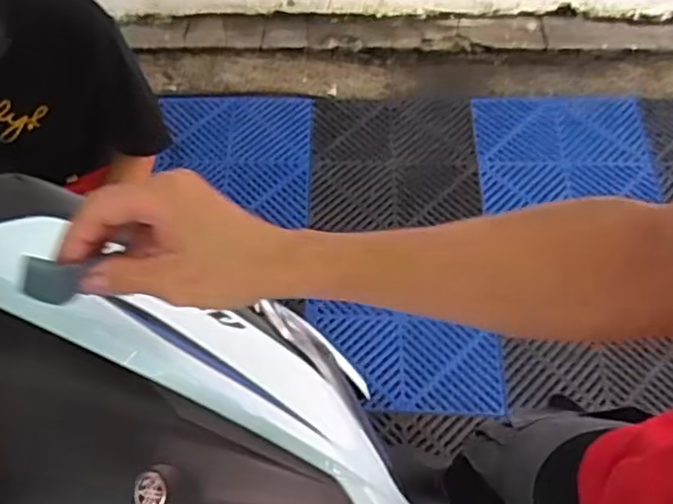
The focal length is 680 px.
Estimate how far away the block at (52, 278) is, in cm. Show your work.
Edges: (22, 267), (90, 267)
True size ≈ 3.9 cm
Apparent size = 90 - 22 = 68 px
Depth = focal length * true size / apparent size = 680 * 3.9 / 68 = 39.0 cm
